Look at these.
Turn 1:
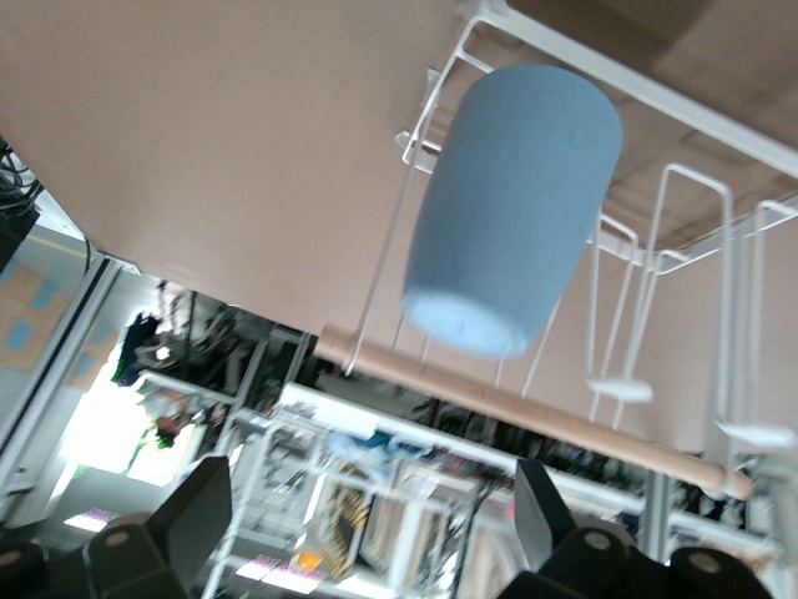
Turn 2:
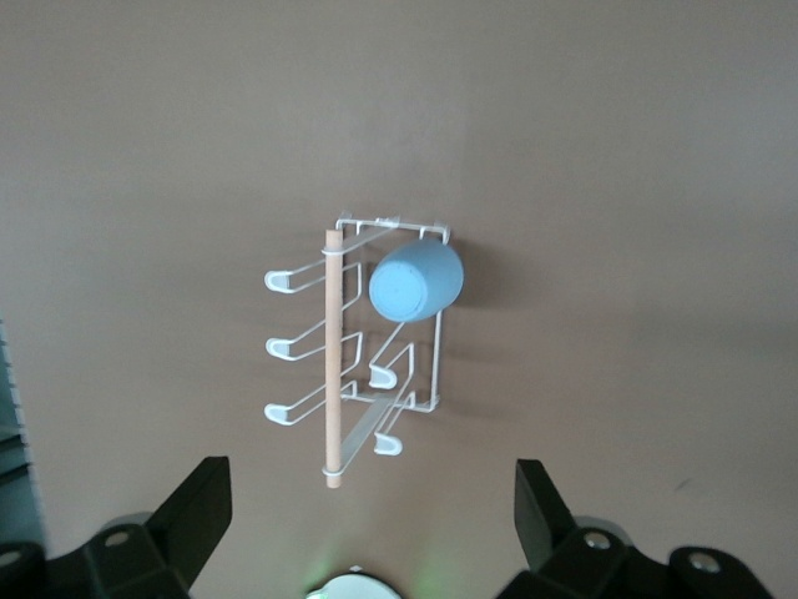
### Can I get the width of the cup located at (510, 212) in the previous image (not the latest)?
67 millimetres

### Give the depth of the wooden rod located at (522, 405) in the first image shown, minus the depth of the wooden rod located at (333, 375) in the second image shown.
-195 millimetres

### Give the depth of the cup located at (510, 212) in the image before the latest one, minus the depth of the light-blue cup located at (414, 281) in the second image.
-232 millimetres

